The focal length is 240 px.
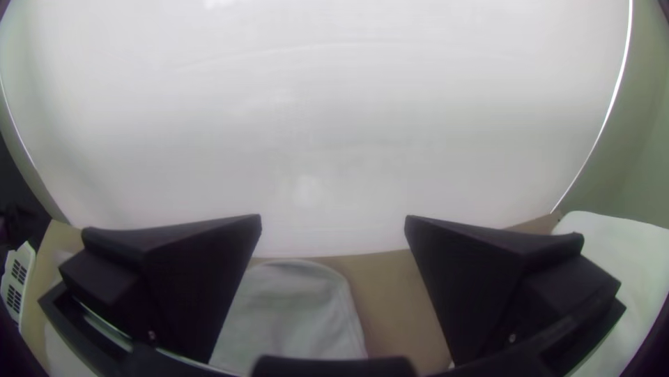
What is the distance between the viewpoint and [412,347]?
0.187m

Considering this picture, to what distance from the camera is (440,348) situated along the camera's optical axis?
0.179 m

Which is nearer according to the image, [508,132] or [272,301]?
[272,301]

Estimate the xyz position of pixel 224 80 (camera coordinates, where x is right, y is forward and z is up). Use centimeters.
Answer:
(-16.2, 31.2, 11.7)

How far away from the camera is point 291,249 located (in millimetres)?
294

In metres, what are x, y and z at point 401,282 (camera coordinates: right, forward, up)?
(0.078, 0.250, -0.145)

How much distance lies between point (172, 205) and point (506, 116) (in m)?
0.588

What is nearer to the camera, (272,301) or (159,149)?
(272,301)

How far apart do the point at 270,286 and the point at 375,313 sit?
0.413 ft

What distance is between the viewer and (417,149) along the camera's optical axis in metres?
0.326

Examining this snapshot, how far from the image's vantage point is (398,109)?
0.323m

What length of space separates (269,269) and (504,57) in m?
0.493

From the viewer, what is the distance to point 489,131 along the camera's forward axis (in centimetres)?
32.3

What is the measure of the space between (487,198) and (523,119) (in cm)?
15.9

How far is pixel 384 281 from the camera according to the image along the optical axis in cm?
25.3

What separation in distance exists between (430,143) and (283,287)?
27.4 centimetres

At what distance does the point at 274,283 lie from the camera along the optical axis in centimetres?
25.6

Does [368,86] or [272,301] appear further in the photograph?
[368,86]

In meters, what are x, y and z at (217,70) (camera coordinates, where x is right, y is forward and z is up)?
(-0.176, 0.309, 0.133)

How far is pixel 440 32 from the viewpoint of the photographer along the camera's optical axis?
0.307 metres

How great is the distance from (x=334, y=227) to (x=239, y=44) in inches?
11.77
